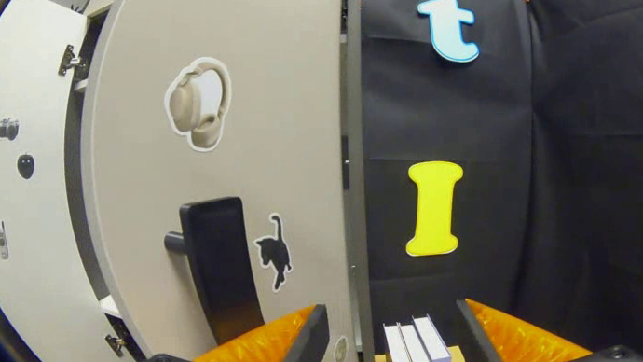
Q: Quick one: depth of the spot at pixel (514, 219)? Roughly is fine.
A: approx. 79 centimetres
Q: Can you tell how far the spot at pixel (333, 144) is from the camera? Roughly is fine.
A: approx. 30 centimetres
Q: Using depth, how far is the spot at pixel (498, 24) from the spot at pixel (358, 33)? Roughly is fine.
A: approx. 82 centimetres
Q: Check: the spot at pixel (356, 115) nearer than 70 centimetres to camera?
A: yes
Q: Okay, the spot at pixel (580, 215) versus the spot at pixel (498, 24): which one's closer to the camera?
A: the spot at pixel (580, 215)
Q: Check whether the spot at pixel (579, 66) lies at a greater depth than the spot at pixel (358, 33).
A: yes
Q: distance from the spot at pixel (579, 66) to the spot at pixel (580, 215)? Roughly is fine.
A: approx. 49 centimetres
